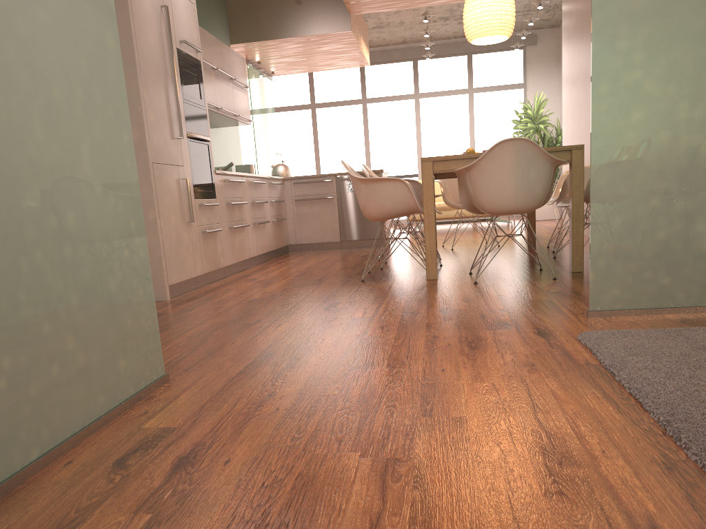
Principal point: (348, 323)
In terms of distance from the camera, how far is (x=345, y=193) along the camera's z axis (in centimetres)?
722

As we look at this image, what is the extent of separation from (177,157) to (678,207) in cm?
324

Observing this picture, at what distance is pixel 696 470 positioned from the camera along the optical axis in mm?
1201

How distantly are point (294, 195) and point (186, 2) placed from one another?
2906mm

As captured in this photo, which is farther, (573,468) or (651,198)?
(651,198)

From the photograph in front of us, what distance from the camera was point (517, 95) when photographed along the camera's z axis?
451 inches

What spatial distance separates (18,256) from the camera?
1.40 m

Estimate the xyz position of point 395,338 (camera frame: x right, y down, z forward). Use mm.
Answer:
(193, 62, 2510)

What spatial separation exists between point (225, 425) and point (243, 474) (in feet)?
1.09

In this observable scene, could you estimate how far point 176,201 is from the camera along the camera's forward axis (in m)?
4.28

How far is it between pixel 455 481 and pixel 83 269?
1.13 m

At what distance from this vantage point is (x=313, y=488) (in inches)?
49.1

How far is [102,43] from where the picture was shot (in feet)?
5.91

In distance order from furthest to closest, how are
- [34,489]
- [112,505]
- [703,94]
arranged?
[703,94] > [34,489] > [112,505]

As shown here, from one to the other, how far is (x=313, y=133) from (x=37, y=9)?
435 inches

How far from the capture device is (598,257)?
2589 millimetres

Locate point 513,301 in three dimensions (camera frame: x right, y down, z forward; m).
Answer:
(0.85, -0.11, 3.14)

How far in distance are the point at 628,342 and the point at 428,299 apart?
1406mm

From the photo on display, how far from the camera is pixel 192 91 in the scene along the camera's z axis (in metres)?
4.67

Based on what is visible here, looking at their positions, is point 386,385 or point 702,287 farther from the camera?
point 702,287

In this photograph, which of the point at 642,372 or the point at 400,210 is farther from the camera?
the point at 400,210

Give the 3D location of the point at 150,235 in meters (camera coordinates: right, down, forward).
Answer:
(-1.30, -0.58, 4.00)

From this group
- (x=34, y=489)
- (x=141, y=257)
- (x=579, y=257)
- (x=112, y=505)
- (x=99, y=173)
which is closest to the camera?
(x=112, y=505)
